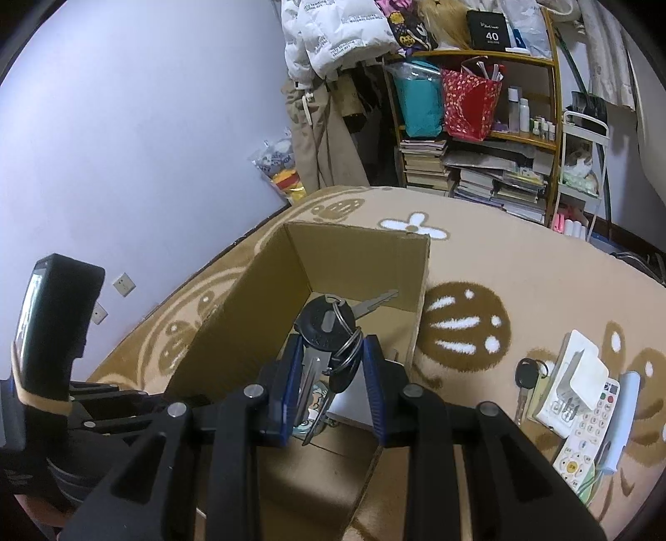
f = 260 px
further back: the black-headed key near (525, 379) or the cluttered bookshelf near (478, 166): cluttered bookshelf
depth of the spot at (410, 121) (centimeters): 83.8
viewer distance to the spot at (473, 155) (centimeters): 85.4
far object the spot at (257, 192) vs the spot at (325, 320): spot at (257, 192)
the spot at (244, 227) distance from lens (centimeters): 126.0
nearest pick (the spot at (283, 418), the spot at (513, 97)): spot at (283, 418)
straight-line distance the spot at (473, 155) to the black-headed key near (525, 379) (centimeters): 98.3
